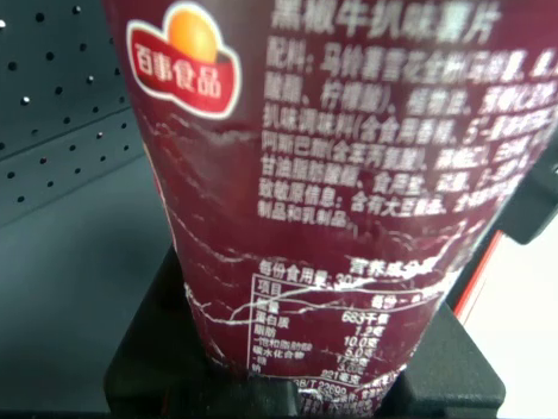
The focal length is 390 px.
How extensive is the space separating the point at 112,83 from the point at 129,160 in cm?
8.1

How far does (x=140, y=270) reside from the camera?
287mm

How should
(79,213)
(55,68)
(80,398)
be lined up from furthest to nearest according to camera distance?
(79,213) → (55,68) → (80,398)

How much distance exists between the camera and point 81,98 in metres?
0.286

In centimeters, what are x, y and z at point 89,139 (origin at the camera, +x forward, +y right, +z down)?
(31.2, -15.6, -5.8)

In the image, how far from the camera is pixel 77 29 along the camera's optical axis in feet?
0.840

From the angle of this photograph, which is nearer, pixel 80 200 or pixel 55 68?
pixel 55 68

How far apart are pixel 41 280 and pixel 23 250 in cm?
3.2

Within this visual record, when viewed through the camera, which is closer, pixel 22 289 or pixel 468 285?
pixel 22 289

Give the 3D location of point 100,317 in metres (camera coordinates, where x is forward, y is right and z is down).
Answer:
(0.254, -0.120, 0.073)

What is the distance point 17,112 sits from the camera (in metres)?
0.251

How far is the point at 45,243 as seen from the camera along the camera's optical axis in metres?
0.283

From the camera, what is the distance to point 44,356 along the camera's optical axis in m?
0.228

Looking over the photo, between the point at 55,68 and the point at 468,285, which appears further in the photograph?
the point at 468,285

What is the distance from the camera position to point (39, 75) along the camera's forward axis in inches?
9.89

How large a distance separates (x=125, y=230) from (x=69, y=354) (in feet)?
0.350

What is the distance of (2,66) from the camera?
22.9cm

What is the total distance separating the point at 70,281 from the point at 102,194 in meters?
0.090

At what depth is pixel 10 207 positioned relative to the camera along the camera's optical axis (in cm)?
28.3

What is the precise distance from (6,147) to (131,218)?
104 millimetres

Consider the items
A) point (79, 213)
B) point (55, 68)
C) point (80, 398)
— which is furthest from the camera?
point (79, 213)

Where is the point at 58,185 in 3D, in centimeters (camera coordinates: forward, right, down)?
(30.9, -18.2, -2.0)

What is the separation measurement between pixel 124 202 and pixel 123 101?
0.086 metres
